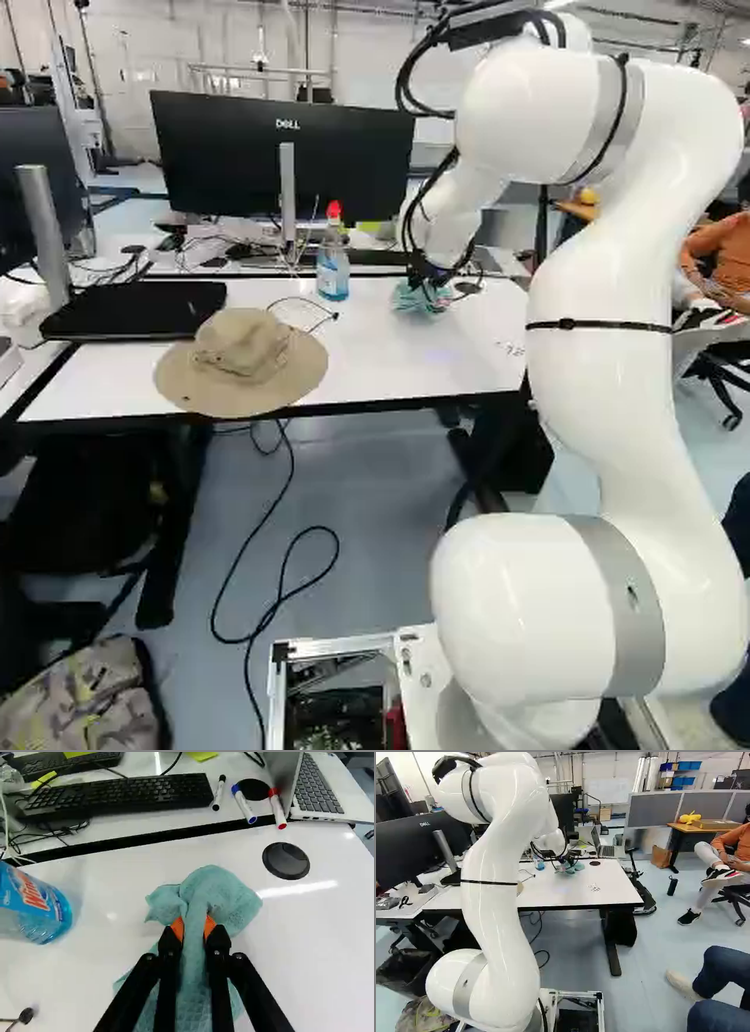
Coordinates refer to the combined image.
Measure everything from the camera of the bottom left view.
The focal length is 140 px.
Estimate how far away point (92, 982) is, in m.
0.20
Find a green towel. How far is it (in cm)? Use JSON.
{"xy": [218, 888], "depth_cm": 17.8}
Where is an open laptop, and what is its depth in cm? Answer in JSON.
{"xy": [316, 790], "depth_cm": 32.6}
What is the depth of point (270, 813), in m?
0.32
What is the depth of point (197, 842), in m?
0.30
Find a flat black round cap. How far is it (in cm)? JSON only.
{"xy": [286, 860], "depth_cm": 27.1}
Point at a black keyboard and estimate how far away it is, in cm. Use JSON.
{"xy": [117, 795], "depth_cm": 31.4}
